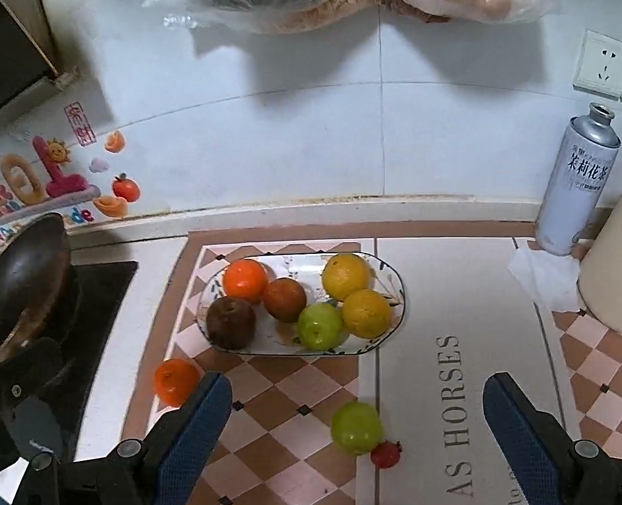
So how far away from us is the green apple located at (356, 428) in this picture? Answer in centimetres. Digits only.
30.4
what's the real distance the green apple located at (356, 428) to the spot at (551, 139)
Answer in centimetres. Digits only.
47.0
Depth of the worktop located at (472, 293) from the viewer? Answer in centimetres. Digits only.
44.1
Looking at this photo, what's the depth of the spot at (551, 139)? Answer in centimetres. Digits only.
40.4
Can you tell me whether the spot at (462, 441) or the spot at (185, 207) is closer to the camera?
spot at (462, 441)
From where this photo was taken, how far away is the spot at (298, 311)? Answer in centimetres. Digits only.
42.2
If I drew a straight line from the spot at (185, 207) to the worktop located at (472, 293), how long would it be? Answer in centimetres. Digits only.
48.7
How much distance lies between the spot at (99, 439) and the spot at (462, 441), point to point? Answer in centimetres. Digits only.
47.6
